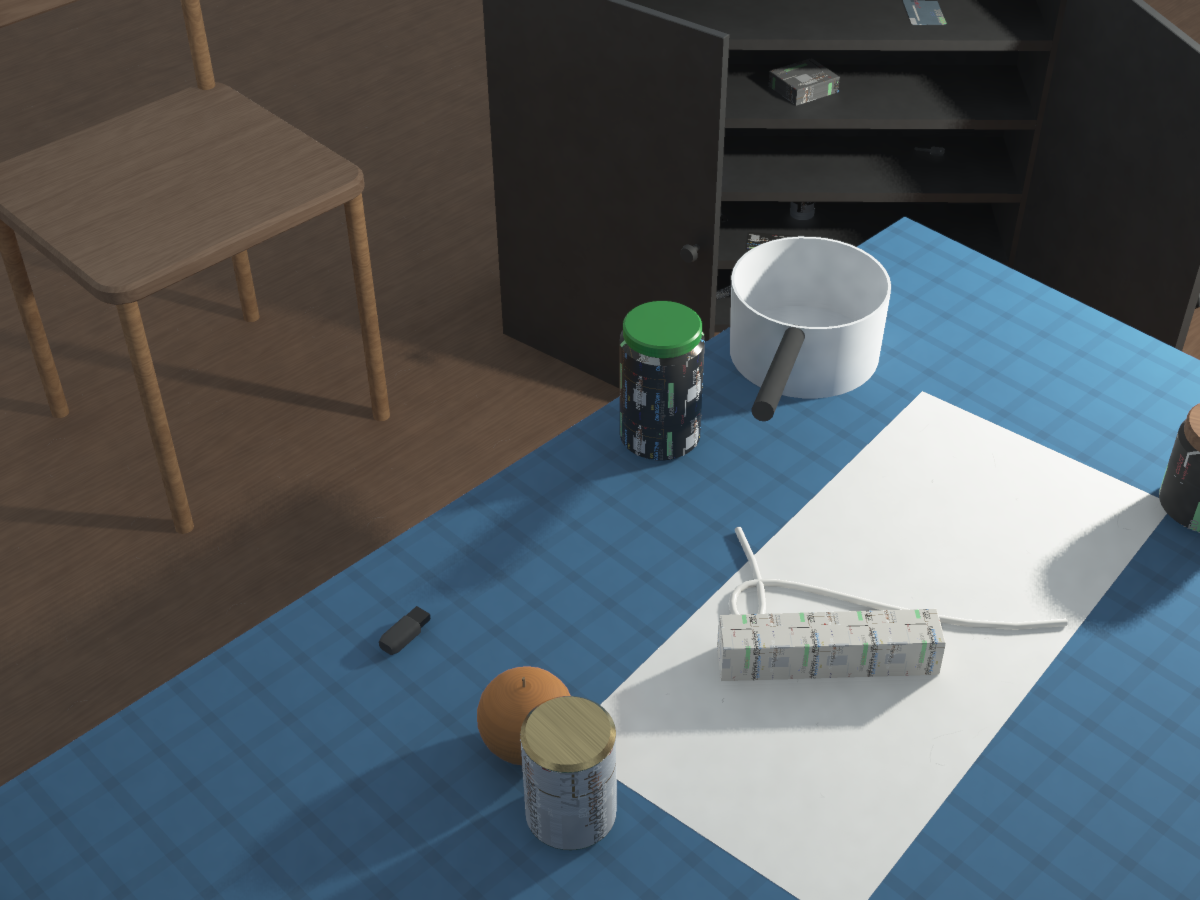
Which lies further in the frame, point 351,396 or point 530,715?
point 351,396

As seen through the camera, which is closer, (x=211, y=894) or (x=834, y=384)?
(x=211, y=894)

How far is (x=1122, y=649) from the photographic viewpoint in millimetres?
1402

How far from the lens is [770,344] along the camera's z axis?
5.374 ft

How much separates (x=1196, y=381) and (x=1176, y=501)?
0.775ft

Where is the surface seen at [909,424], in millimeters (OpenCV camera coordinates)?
(325, -27, 1636)

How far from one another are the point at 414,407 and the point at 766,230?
68.6cm

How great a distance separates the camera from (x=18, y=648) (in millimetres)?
2210

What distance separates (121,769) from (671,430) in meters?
0.61

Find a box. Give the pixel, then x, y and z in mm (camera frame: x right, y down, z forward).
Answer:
[830, 644], at (200, 169, 1352)

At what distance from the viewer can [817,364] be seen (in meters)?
1.64

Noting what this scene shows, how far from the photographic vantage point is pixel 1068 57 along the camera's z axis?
92.45 inches

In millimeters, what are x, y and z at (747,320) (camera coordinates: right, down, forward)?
(156, -137, 1645)

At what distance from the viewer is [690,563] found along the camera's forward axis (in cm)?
148.8

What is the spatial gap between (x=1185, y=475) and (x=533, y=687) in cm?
66.7

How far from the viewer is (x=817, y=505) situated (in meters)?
1.55

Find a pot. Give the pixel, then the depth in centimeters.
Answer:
(806, 299), 178.2 centimeters

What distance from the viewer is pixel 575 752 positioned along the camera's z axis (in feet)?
3.89

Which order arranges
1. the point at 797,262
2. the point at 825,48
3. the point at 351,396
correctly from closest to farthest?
1. the point at 797,262
2. the point at 825,48
3. the point at 351,396
